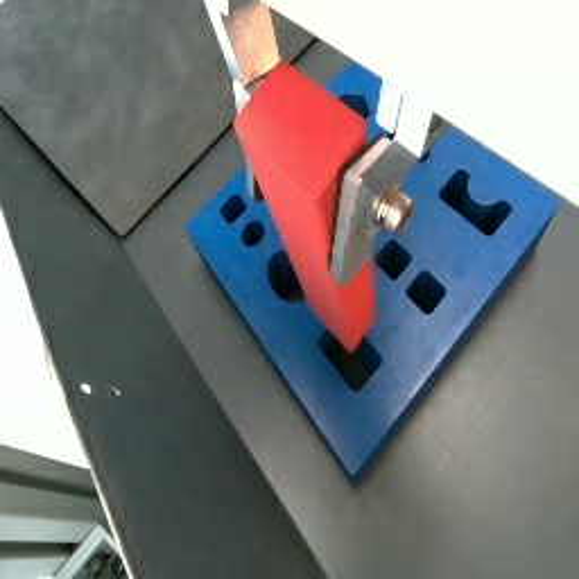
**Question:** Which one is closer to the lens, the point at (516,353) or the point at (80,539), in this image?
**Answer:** point at (80,539)

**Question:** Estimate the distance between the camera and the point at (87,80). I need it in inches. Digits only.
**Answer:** 15.4

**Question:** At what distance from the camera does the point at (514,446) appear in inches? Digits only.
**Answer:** 10.3

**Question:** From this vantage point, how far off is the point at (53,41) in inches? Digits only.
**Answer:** 14.9

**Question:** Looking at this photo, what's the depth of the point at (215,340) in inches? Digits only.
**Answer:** 13.6

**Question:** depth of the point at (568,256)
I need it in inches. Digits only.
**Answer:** 12.1

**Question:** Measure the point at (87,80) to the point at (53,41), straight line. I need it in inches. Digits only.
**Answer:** 1.6

